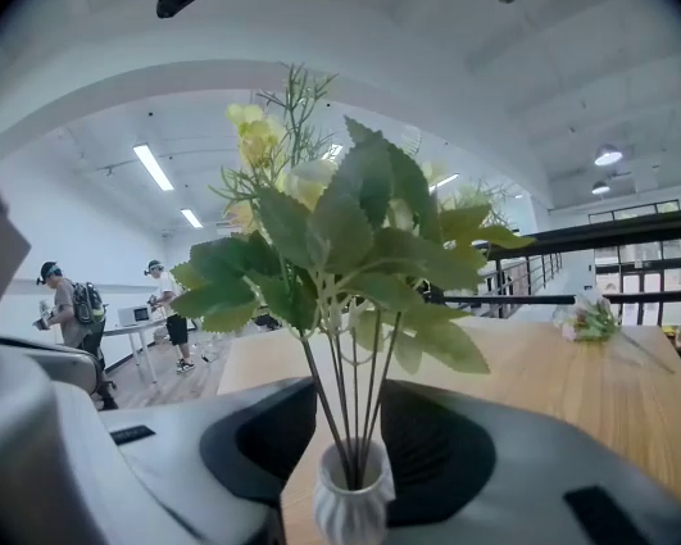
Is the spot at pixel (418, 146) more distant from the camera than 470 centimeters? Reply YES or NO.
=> NO
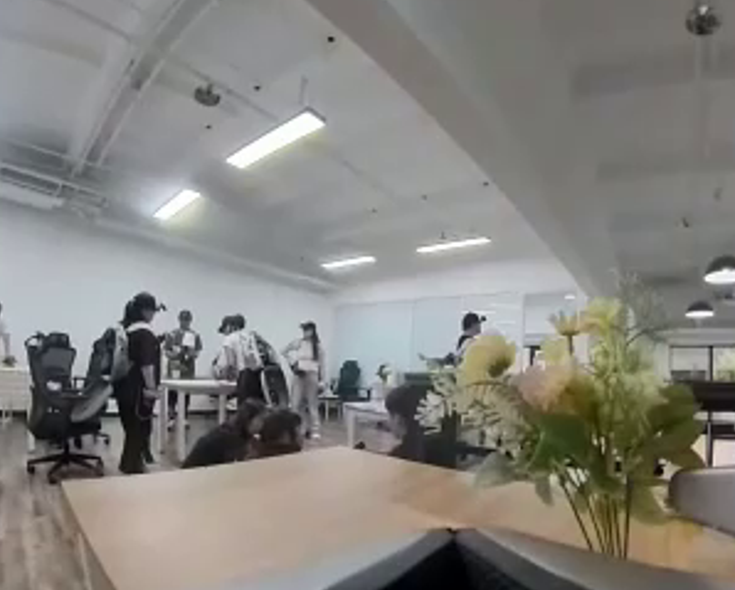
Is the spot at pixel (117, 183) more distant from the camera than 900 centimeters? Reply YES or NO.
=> NO
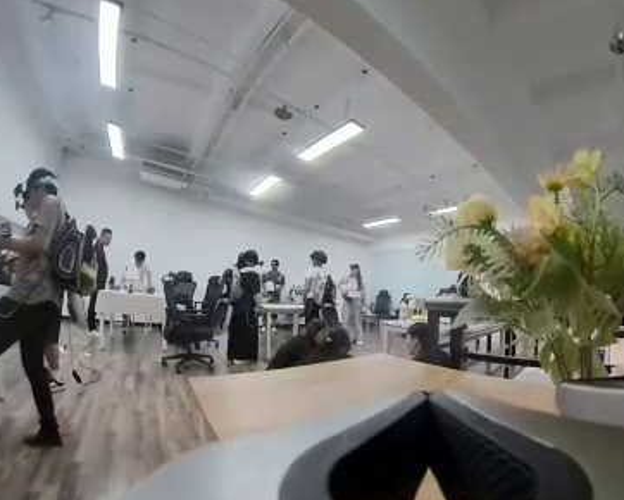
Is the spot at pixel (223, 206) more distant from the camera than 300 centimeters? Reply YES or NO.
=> YES
